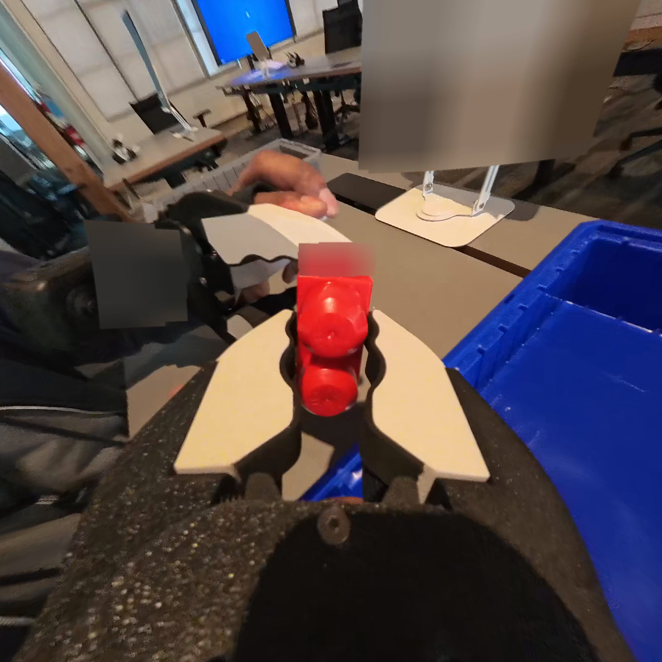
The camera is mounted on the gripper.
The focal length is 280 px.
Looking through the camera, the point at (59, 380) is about 14.8 in away.
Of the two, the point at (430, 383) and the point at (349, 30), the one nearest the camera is the point at (430, 383).
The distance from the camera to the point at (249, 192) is 6.3 in.
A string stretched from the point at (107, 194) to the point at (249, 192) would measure 126.2 in.
